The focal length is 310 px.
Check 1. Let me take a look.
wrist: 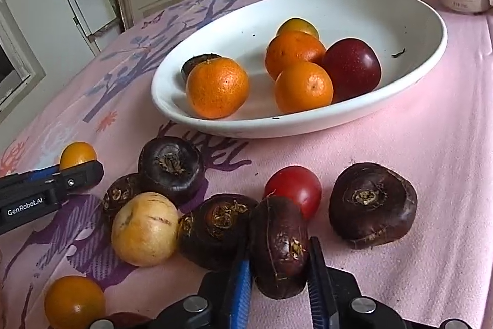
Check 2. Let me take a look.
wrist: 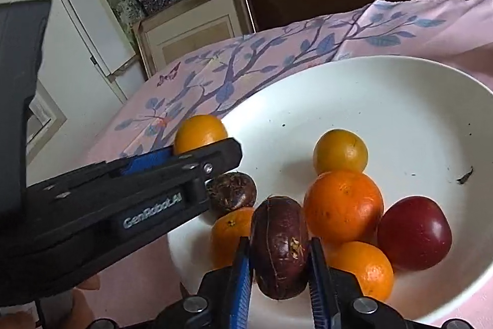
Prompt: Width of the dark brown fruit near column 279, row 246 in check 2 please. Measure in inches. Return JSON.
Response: {"estimate_in": 0.8}

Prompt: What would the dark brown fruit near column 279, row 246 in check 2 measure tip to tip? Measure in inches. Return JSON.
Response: {"estimate_in": 1.6}

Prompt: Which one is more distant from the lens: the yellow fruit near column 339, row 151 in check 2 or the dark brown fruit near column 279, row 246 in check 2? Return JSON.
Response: {"estimate": "yellow fruit"}

